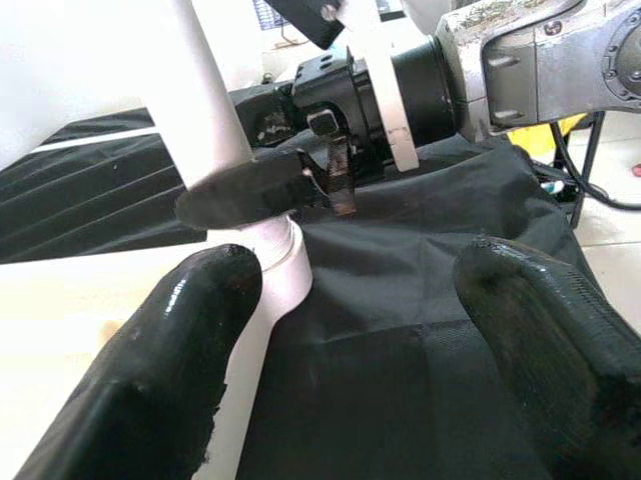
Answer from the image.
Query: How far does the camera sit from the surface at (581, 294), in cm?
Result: About 6.7 centimeters
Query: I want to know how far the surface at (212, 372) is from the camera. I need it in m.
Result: About 0.071 meters
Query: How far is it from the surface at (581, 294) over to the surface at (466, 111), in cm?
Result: About 11.4 centimeters
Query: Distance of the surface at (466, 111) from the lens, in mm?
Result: About 162 millimeters
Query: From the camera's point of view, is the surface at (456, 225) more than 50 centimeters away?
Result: No
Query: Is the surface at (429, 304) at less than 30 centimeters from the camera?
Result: Yes
